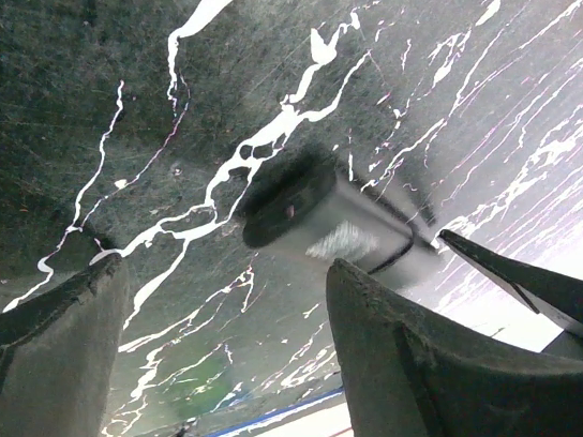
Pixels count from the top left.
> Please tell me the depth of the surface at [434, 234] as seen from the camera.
About 28.8 cm.
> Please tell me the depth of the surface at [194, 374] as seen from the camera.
About 26.4 cm.
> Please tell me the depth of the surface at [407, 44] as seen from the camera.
About 14.0 cm.
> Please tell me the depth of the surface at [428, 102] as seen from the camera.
About 17.1 cm.
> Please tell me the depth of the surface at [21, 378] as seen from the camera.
About 7.2 cm.
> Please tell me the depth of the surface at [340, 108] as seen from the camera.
About 14.6 cm.
